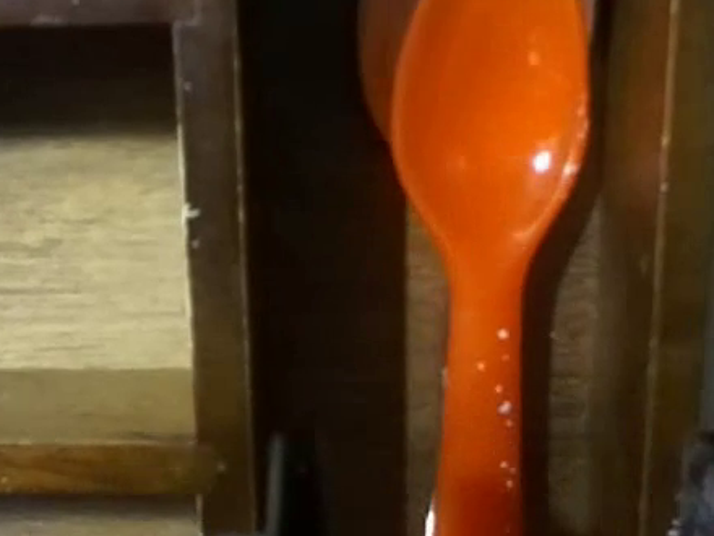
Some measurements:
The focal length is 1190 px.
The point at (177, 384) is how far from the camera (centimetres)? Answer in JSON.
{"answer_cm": 21.4}
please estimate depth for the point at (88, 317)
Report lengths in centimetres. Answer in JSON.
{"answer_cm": 22.3}
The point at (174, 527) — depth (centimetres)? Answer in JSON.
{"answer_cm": 23.1}
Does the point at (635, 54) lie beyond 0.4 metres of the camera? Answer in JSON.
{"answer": false}
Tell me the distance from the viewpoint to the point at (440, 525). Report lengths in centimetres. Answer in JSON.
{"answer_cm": 21.8}
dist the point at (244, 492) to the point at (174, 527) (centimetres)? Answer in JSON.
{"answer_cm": 5.3}
